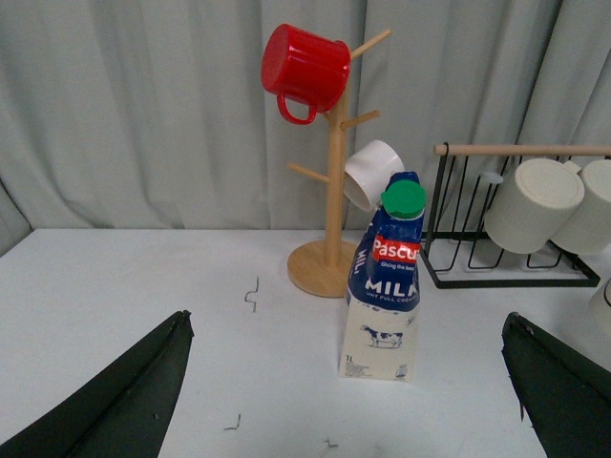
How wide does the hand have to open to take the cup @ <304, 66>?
Approx. 3.6 inches
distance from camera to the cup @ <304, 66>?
Approx. 14.2 inches
